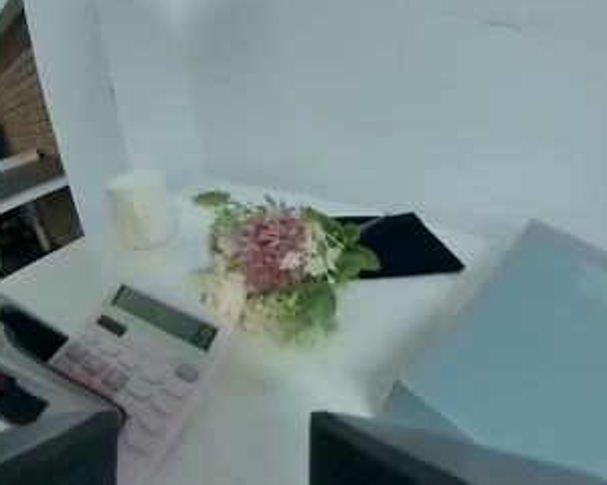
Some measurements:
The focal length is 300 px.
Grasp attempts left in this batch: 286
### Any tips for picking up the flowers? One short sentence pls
Grip them gently so the petals and leaves don't get crushed.

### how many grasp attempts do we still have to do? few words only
286 grasp attempts

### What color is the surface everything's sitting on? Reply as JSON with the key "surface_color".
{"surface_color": "white"}

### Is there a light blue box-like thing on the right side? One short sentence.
Yes, there's a light blue box-like object on the right.

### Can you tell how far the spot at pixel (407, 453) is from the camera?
6.2 centimetres

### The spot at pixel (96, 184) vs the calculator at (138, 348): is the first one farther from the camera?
yep

